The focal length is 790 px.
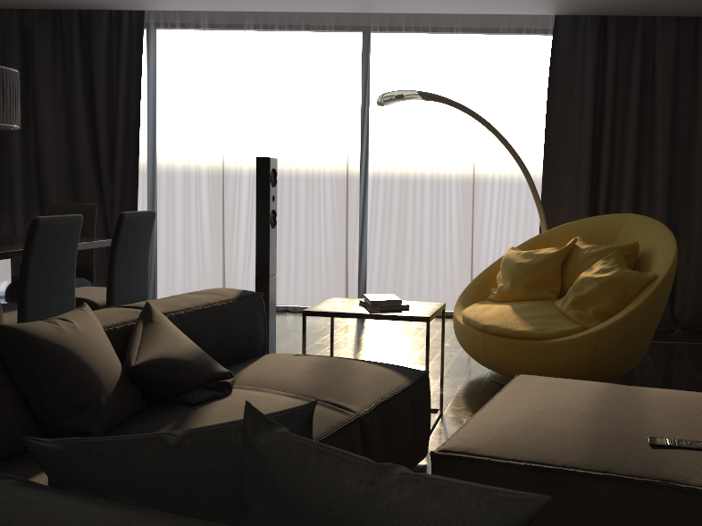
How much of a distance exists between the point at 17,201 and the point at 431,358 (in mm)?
3993

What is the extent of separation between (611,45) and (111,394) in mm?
4978

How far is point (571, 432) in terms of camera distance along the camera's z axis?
2319 millimetres

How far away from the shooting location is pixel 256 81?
22.7 ft

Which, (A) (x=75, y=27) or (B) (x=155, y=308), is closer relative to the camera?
(B) (x=155, y=308)

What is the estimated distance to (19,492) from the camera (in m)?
1.22

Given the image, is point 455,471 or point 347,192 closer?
point 455,471

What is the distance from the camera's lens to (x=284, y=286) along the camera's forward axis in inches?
278

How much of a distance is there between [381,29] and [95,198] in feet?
9.46

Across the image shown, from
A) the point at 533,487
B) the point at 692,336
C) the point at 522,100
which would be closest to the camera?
the point at 533,487

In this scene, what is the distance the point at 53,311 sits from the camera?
4022 mm

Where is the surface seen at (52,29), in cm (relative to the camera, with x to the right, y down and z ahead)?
(-251, -199, 701)

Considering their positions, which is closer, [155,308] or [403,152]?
[155,308]

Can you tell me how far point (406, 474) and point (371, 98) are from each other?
5805mm

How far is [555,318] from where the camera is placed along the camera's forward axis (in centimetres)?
432

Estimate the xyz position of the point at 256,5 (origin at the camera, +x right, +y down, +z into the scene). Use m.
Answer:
(-0.72, -1.99, 6.17)

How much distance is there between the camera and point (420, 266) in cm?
679

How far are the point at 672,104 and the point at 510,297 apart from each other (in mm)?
2414

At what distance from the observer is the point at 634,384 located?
4.52 m

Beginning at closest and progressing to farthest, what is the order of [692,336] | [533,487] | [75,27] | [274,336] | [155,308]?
[533,487], [155,308], [274,336], [692,336], [75,27]

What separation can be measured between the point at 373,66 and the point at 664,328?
10.8 feet

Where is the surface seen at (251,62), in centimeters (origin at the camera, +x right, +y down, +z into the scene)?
(-85, -173, 692)

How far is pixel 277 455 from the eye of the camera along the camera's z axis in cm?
118
